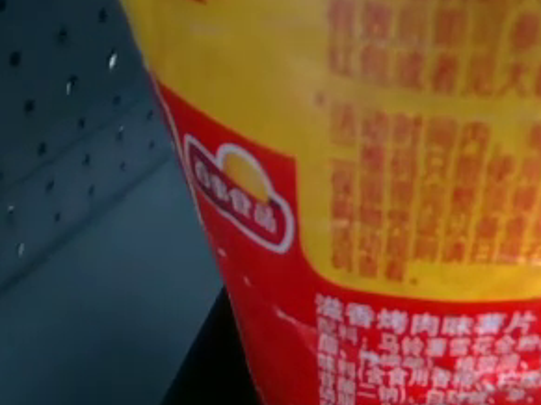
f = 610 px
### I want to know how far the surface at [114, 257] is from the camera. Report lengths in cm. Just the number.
34.2

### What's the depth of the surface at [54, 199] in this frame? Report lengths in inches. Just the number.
13.0

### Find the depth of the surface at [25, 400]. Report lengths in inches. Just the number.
11.1

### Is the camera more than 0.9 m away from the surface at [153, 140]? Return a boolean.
false

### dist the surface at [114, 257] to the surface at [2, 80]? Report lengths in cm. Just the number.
11.0

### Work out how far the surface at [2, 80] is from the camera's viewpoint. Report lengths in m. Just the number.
0.270

